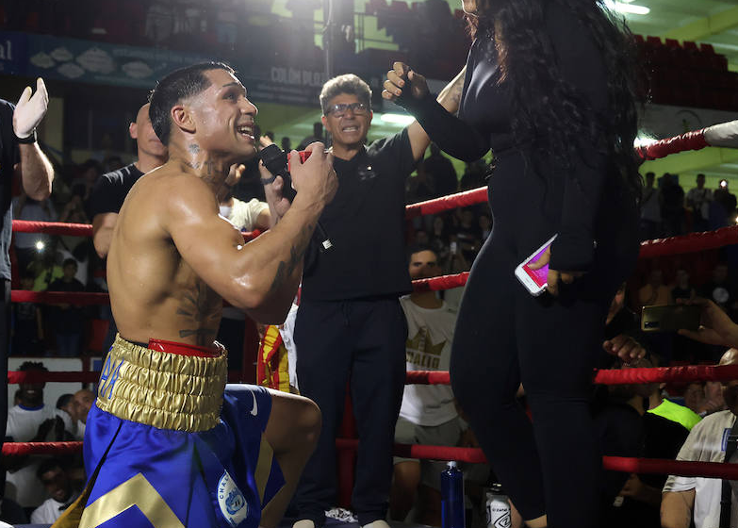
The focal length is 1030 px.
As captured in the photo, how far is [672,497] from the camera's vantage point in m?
2.86

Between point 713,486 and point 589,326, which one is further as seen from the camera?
point 713,486

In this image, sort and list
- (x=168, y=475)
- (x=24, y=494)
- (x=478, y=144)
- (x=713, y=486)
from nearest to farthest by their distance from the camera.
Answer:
1. (x=168, y=475)
2. (x=478, y=144)
3. (x=713, y=486)
4. (x=24, y=494)

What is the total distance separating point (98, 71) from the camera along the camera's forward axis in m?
10.6

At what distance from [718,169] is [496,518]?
17046 mm

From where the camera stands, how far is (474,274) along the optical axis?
73.8 inches

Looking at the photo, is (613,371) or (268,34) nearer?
(613,371)

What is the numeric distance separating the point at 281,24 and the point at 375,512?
9.87 meters

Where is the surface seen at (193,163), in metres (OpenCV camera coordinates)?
(-0.32, -0.18, 1.86)

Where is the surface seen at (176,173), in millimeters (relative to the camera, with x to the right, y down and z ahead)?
(-338, -158, 1802)

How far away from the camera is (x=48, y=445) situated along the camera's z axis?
10.2 ft

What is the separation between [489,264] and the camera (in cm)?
185

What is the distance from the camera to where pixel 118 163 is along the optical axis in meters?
10.2

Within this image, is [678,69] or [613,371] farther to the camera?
[678,69]

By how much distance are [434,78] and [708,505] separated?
35.7 feet

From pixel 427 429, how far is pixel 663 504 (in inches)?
72.8

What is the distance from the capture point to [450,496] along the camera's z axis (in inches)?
125

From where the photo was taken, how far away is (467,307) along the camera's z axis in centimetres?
185

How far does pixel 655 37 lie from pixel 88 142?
942 centimetres

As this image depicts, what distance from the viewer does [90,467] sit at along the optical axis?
1747mm

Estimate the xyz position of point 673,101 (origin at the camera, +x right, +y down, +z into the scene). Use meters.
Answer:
(4.21, -2.25, 14.47)

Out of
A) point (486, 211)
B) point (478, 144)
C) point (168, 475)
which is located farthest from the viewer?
point (486, 211)

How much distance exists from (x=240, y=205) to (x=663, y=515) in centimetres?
183
